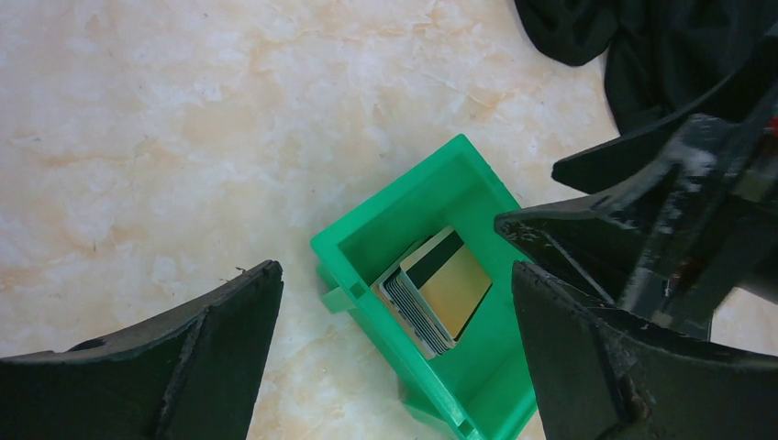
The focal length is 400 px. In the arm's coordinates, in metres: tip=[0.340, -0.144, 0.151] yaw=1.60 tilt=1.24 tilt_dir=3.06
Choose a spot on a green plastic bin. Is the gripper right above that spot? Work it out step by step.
Green plastic bin: at (476, 399)
Spot straight below the gripper: (360, 295)
Error right in the picture ≈ 0.105 m
Error up in the picture ≈ -0.056 m
Picture right, in the arm's axes = (cos(yaw), sin(yaw)) = (cos(1.60), sin(1.60)) = (-0.029, 1.000)
Picture up, in the arm's axes = (-sin(yaw), cos(yaw)) = (-1.000, -0.029)
Move = error right × picture right + error up × picture up = 0.105 × (-0.029, 1.000) + (-0.056) × (-1.000, -0.029) = (0.053, 0.107) m
Goal = tip + move = (0.340, -0.144) + (0.053, 0.107) = (0.393, -0.037) m
Distance to move = √(0.053² + 0.107²) = 0.119 m
Lined up (within 0.02 m)? 0.119 ≥ 0.02, so no
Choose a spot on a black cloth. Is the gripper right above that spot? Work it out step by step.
Black cloth: at (682, 41)
Spot straight below the gripper: (360, 295)
Error right in the picture ≈ 0.330 m
Error up in the picture ≈ 0.276 m
Picture right, in the arm's axes = (cos(yaw), sin(yaw)) = (cos(1.60), sin(1.60)) = (-0.029, 1.000)
Picture up, in the arm's axes = (-sin(yaw), cos(yaw)) = (-1.000, -0.029)
Move = error right × picture right + error up × picture up = 0.330 × (-0.029, 1.000) + 0.276 × (-1.000, -0.029) = (-0.286, 0.322) m
Goal = tip + move = (0.340, -0.144) + (-0.286, 0.322) = (0.054, 0.178) m
Distance to move = √((-0.286)² + 0.322²) = 0.431 m
Lined up (within 0.02 m)? 0.431 ≥ 0.02, so no
